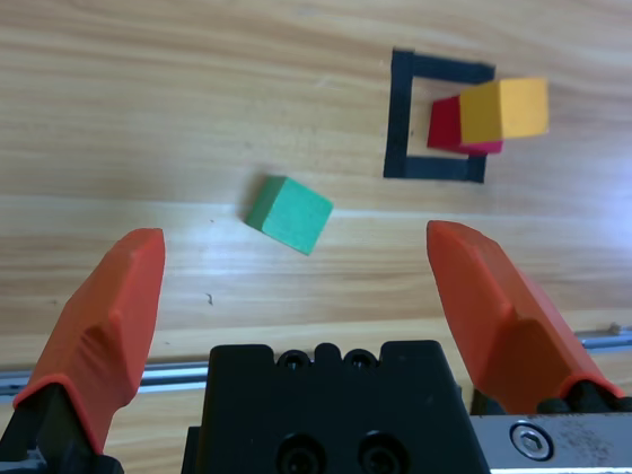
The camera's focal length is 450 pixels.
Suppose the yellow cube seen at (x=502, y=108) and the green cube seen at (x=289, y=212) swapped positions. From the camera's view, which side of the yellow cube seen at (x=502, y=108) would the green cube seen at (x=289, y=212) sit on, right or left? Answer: Right
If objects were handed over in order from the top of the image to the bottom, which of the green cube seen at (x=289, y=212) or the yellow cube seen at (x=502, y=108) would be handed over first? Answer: The yellow cube
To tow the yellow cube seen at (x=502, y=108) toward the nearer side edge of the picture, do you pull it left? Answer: No
